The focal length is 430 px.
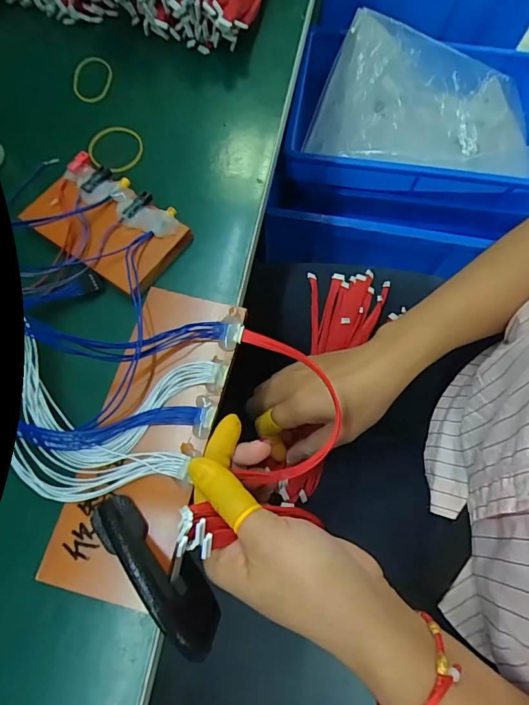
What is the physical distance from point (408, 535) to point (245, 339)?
24.7cm

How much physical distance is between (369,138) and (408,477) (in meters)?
0.578

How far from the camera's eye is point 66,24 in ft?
1.423

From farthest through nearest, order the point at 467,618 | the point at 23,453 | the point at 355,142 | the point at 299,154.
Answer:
the point at 355,142
the point at 299,154
the point at 467,618
the point at 23,453

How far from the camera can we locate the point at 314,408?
0.342m

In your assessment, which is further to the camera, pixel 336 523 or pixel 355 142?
pixel 355 142

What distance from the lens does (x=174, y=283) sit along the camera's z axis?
1.056ft

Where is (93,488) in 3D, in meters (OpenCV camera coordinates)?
(-0.105, 0.084, 0.262)

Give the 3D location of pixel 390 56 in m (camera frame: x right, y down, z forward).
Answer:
(0.208, -0.489, 0.702)

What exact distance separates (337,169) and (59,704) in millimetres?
695

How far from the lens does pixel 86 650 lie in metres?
0.241

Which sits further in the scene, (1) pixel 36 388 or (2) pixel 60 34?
(2) pixel 60 34

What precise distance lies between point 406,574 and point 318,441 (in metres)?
0.141

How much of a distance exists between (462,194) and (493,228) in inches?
3.76

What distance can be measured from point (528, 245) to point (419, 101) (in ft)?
1.674

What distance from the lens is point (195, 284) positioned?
32.3cm

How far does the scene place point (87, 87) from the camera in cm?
39.9

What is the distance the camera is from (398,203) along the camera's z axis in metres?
0.734

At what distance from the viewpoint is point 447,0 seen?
930 millimetres

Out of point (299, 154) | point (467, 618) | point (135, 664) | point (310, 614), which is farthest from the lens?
point (299, 154)

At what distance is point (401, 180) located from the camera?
2.252 ft

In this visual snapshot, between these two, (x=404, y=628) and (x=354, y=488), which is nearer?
(x=404, y=628)

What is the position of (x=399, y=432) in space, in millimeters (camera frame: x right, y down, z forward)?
(138, 82, 436)
